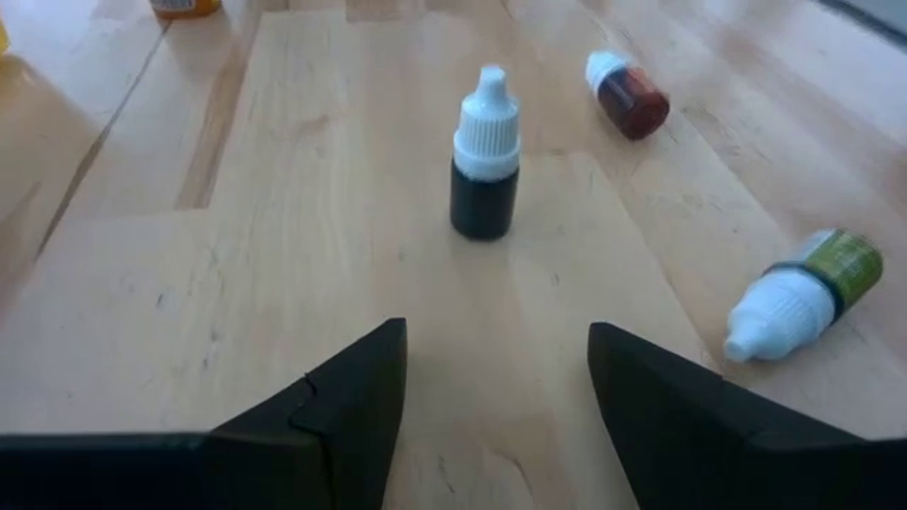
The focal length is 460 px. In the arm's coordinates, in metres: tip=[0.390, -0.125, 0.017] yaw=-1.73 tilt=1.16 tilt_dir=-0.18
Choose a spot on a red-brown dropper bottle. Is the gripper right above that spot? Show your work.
Red-brown dropper bottle: at (627, 97)
Where the gripper would land: (498, 348)
Gap right in the picture ~ 0.050 m
Gap up in the picture ~ 0.093 m
Picture right, in the arm's axes = (cos(yaw), sin(yaw)) = (cos(-1.73), sin(-1.73)) = (-0.159, -0.987)
Picture up, in the arm's axes = (-sin(yaw), cos(yaw)) = (0.987, -0.159)
Move = gap right * picture right + gap up * picture up = 0.050 * (-0.159, -0.987) + 0.093 * (0.987, -0.159) = (0.084, -0.064) m
Goal = tip + move = (0.390, -0.125) + (0.084, -0.064) = (0.474, -0.189) m
Length of the move = sqrt(0.084**2 + (-0.064)**2) = 0.106 m
Lined up (within 0.02 m)? 0.106 >= 0.02, so no
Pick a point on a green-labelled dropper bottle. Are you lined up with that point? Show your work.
Green-labelled dropper bottle: at (801, 289)
Where the gripper would land: (498, 348)
Gap right in the picture ~ 0.069 m
Gap up in the picture ~ 0.005 m
Picture right, in the arm's axes = (cos(yaw), sin(yaw)) = (cos(-1.73), sin(-1.73)) = (-0.159, -0.987)
Picture up, in the arm's axes = (-sin(yaw), cos(yaw)) = (0.987, -0.159)
Move = gap right * picture right + gap up * picture up = 0.069 * (-0.159, -0.987) + 0.005 * (0.987, -0.159) = (-0.006, -0.069) m
Goal = tip + move = (0.390, -0.125) + (-0.006, -0.069) = (0.384, -0.194) m
Length of the move = sqrt((-0.006)**2 + (-0.069)**2) = 0.069 m
Lined up (within 0.02 m)? 0.069 >= 0.02, so no
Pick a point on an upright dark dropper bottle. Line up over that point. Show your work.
Upright dark dropper bottle: at (485, 157)
Where the gripper would land: (498, 348)
Gap right in the picture ~ -0.005 m
Gap up in the picture ~ 0.035 m
Picture right, in the arm's axes = (cos(yaw), sin(yaw)) = (cos(-1.73), sin(-1.73)) = (-0.159, -0.987)
Picture up, in the arm's axes = (-sin(yaw), cos(yaw)) = (0.987, -0.159)
Move = gap right * picture right + gap up * picture up = -0.005 * (-0.159, -0.987) + 0.035 * (0.987, -0.159) = (0.035, -0.001) m
Goal = tip + move = (0.390, -0.125) + (0.035, -0.001) = (0.425, -0.126) m
Length of the move = sqrt(0.035**2 + (-0.001)**2) = 0.035 m
Lined up before moving (within 0.02 m)? 0.035 >= 0.02, so no
